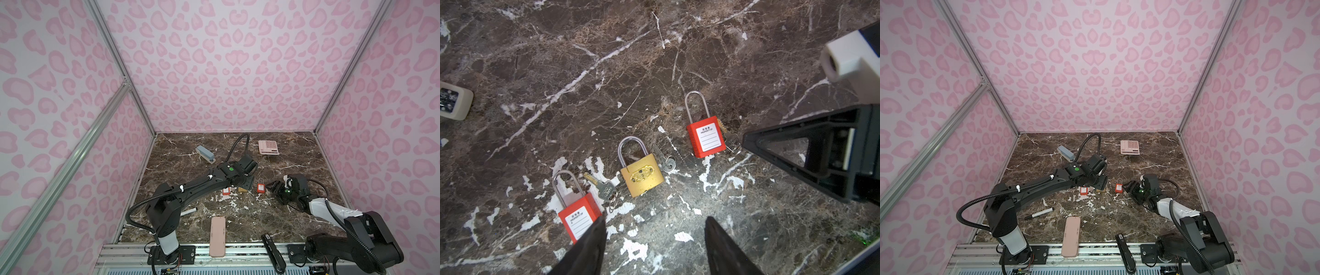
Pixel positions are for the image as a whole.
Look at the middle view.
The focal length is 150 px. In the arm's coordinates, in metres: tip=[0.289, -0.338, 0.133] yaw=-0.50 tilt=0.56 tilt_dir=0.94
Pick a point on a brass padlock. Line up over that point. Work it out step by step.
Brass padlock: at (642, 176)
Where the gripper would land: (645, 186)
Gap right in the picture ≈ -0.004 m
Gap up in the picture ≈ 0.012 m
Picture right, in the arm's axes = (cos(yaw), sin(yaw)) = (cos(-0.50), sin(-0.50)) = (0.878, -0.479)
Picture up, in the arm's axes = (-sin(yaw), cos(yaw)) = (0.479, 0.878)
Move = gap right × picture right + gap up × picture up = -0.004 × (0.878, -0.479) + 0.012 × (0.479, 0.878) = (0.002, 0.012) m
Target = tip + move = (0.289, -0.338) + (0.002, 0.012) = (0.291, -0.326) m
Length of the move = √(0.002² + 0.012²) = 0.012 m
Lined up before the move (within 0.02 m)? 0.012 < 0.02, so yes
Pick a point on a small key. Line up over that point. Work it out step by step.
Small key: at (664, 159)
Where the gripper would land: (645, 186)
Gap right in the picture ≈ 0.027 m
Gap up in the picture ≈ 0.032 m
Picture right, in the arm's axes = (cos(yaw), sin(yaw)) = (cos(-0.50), sin(-0.50)) = (0.878, -0.479)
Picture up, in the arm's axes = (-sin(yaw), cos(yaw)) = (0.479, 0.878)
Move = gap right × picture right + gap up × picture up = 0.027 × (0.878, -0.479) + 0.032 × (0.479, 0.878) = (0.039, 0.015) m
Target = tip + move = (0.289, -0.338) + (0.039, 0.015) = (0.328, -0.323) m
Length of the move = √(0.039² + 0.015²) = 0.042 m
Lined up before the move (within 0.02 m)? 0.042 ≥ 0.02, so no
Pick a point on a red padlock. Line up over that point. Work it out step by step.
Red padlock: at (579, 221)
Where the gripper would land: (645, 186)
Gap right in the picture ≈ -0.081 m
Gap up in the picture ≈ -0.037 m
Picture right, in the arm's axes = (cos(yaw), sin(yaw)) = (cos(-0.50), sin(-0.50)) = (0.878, -0.479)
Picture up, in the arm's axes = (-sin(yaw), cos(yaw)) = (0.479, 0.878)
Move = gap right × picture right + gap up × picture up = -0.081 × (0.878, -0.479) + (-0.037) × (0.479, 0.878) = (-0.089, 0.006) m
Target = tip + move = (0.289, -0.338) + (-0.089, 0.006) = (0.200, -0.332) m
Length of the move = √((-0.089)² + 0.006²) = 0.089 m
Lined up before the move (within 0.02 m)? 0.089 ≥ 0.02, so no
